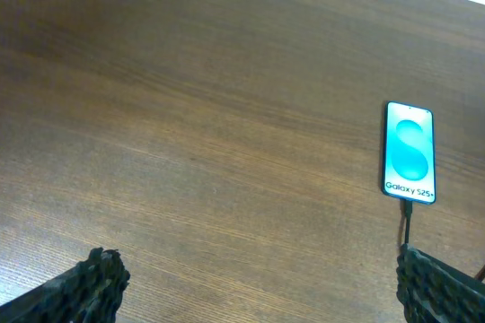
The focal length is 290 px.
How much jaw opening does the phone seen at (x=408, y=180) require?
79mm.
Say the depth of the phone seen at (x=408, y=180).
408mm.
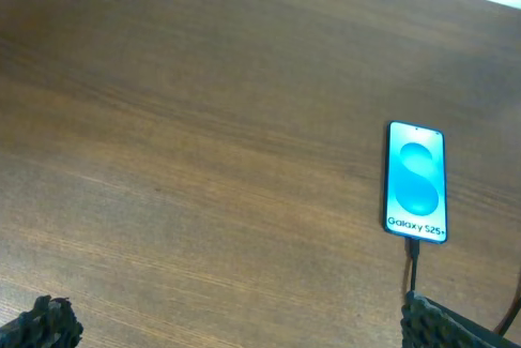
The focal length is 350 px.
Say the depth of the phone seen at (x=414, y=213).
409mm.
